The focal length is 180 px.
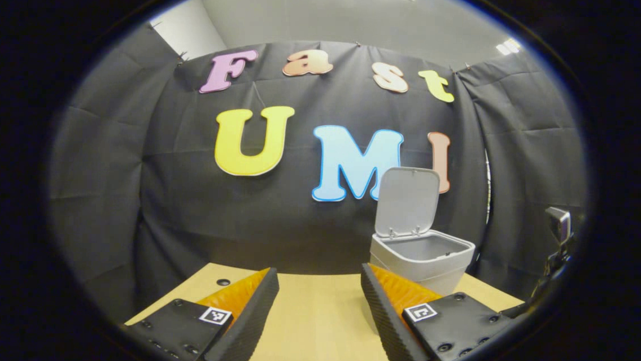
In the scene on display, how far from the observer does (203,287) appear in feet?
1.54

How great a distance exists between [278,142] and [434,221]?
0.88 metres

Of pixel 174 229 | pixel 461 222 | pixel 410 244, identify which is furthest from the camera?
pixel 461 222

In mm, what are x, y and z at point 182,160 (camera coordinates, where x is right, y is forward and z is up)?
(-669, 687, 120)

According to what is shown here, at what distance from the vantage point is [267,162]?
73.0 centimetres

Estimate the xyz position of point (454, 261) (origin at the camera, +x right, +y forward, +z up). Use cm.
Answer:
(28.8, 26.8, -19.0)

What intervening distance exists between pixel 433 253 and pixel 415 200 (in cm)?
20.2

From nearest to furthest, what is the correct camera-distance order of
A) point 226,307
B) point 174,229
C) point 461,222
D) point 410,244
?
point 226,307
point 410,244
point 174,229
point 461,222

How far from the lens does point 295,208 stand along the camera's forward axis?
0.73 metres

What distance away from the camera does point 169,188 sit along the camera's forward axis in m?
0.67

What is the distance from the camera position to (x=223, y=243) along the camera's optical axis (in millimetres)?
689

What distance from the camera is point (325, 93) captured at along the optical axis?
776mm

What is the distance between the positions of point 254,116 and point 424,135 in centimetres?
85.4

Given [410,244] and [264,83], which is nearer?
[410,244]

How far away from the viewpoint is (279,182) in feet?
2.40

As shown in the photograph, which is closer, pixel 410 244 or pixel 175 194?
pixel 410 244

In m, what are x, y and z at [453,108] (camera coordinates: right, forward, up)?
(0.882, 0.867, 0.552)

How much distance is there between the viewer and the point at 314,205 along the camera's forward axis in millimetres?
738

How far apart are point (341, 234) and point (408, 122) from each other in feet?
2.31

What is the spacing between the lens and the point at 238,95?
0.74 metres

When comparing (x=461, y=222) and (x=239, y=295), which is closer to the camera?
(x=239, y=295)

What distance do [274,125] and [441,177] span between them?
87.4 cm

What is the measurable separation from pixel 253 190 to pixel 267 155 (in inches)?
7.06
